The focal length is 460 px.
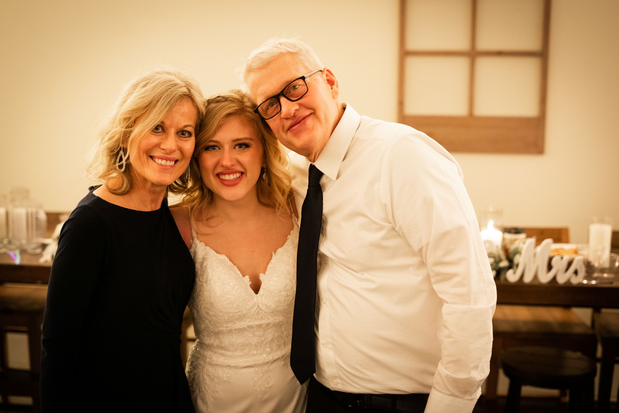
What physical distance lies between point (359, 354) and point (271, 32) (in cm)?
334

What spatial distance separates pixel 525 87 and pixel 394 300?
3.18 m

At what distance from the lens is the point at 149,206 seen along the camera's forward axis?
1572 millimetres

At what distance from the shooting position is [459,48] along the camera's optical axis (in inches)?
152

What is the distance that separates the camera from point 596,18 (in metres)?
3.76

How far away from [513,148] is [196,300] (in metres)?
3.15

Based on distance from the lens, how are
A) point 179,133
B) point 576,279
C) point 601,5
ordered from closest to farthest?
point 179,133 < point 576,279 < point 601,5

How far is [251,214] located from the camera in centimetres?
187

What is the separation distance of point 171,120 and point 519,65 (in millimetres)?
3319

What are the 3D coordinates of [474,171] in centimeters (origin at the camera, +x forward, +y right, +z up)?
(396, 140, 30)

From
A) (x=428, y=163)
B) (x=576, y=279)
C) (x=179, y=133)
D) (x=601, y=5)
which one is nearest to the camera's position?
(x=428, y=163)

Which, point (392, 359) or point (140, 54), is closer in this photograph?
point (392, 359)

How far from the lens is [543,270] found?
2.38 metres

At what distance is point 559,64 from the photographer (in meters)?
3.84

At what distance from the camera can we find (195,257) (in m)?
1.73

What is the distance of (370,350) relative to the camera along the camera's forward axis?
139 centimetres

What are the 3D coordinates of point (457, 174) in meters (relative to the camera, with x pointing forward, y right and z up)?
(1.33, 0.43, 0.09)

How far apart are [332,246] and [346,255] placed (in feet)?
0.22

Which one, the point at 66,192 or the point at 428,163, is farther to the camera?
the point at 66,192

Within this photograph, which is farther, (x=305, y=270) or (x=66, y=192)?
(x=66, y=192)

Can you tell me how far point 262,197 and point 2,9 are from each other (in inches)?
150

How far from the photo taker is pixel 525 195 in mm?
3961

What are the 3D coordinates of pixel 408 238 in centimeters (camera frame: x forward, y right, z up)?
(129, 27, -9)
